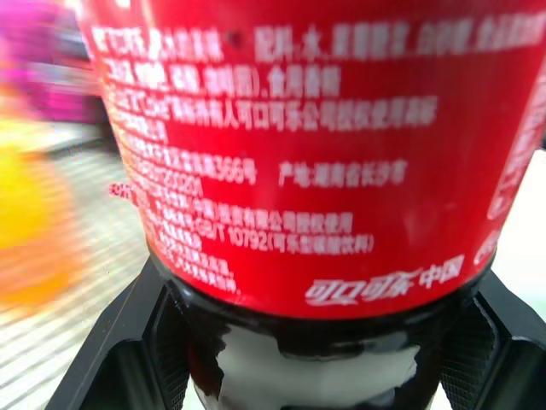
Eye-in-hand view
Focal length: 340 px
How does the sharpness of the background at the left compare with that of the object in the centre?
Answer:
The background at the left is noticeably blurrier than the object in the centre.
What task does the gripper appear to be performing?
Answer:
The gripper appears to be grasping or positioning itself around a bottle.
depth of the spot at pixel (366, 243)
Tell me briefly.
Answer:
About 0.048 meters.
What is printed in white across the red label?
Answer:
Chinese text
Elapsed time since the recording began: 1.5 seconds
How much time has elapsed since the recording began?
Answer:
1.5 seconds
